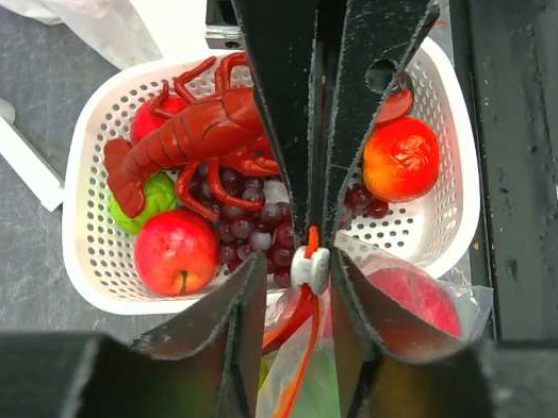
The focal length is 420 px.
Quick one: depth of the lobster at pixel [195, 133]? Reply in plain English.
From the viewpoint of this photo, the lobster at pixel [195, 133] is 35 cm away.

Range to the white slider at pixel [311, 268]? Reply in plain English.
The camera sees the white slider at pixel [311, 268] at a depth of 14 cm.

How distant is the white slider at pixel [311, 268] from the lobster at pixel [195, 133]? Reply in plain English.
The real-world distance between the lobster at pixel [195, 133] and the white slider at pixel [311, 268] is approximately 24 cm.

